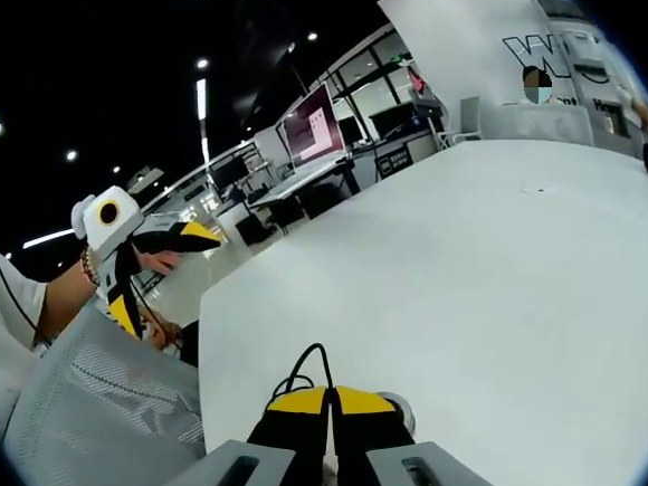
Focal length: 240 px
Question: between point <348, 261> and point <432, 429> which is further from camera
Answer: point <348, 261>

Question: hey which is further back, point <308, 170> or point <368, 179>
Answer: point <368, 179>

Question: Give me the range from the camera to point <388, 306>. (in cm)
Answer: about 22.7 centimeters

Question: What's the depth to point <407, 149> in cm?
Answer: about 191.8 centimeters

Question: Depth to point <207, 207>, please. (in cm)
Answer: about 420.4 centimeters

